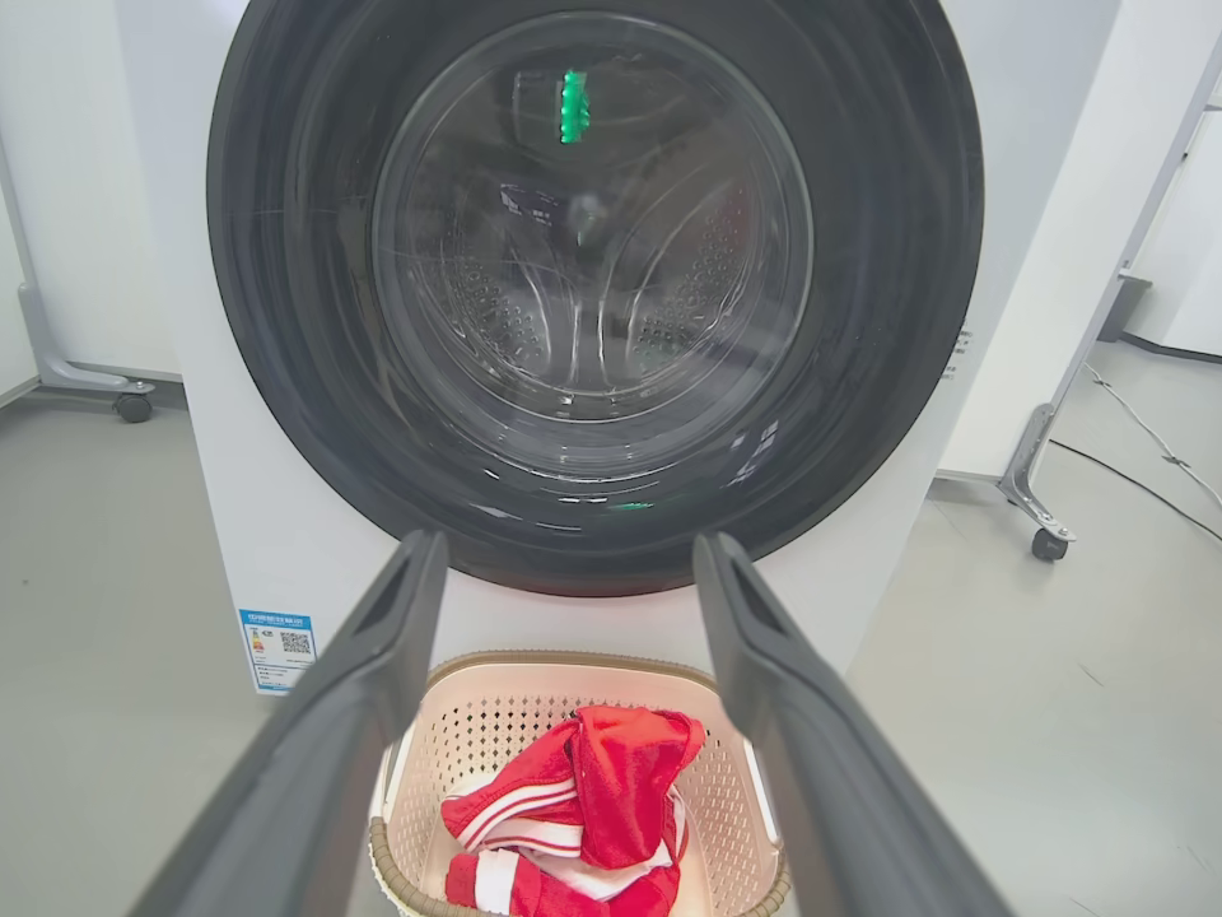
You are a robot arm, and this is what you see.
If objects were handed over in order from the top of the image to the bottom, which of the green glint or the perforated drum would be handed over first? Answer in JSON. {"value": "the green glint"}
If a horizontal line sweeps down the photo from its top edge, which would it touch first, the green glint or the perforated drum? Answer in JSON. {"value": "the green glint"}
